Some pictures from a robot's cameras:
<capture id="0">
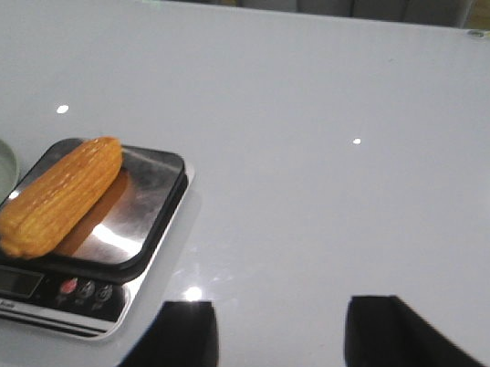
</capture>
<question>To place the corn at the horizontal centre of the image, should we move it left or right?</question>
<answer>Right.</answer>
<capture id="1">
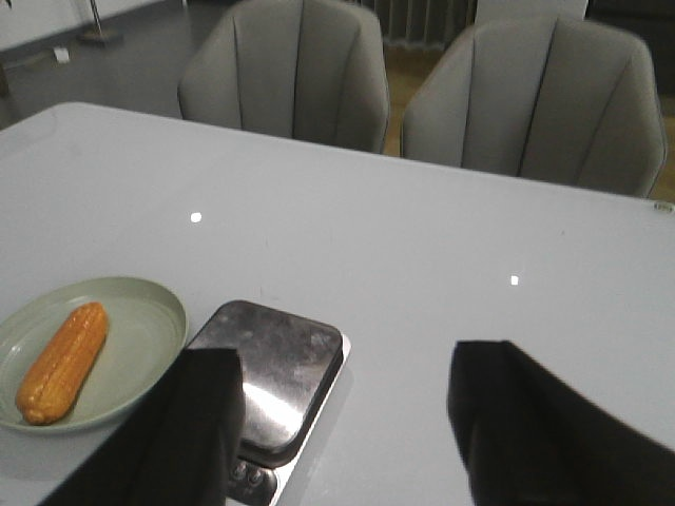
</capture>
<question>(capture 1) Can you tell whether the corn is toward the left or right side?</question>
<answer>Left.</answer>
